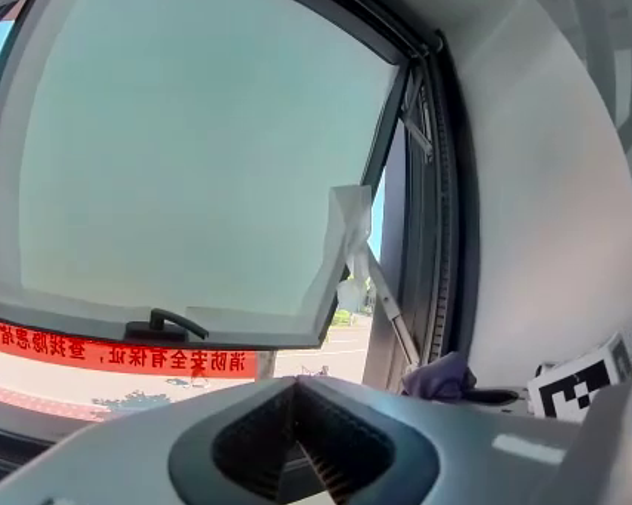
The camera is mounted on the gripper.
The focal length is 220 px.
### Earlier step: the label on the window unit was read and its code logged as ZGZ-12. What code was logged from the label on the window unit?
The code logged from the label was ZGZ-12.

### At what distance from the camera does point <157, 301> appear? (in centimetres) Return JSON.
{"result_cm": 37.3}

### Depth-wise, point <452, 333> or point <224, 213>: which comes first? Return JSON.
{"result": "point <452, 333>"}

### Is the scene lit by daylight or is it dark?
Bright daylight

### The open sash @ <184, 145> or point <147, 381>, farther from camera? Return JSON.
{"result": "point <147, 381>"}

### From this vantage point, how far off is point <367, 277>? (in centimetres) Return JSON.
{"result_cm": 47.1}

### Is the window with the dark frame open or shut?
Open, tilted outward

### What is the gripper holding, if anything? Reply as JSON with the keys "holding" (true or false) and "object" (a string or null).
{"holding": false, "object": null}

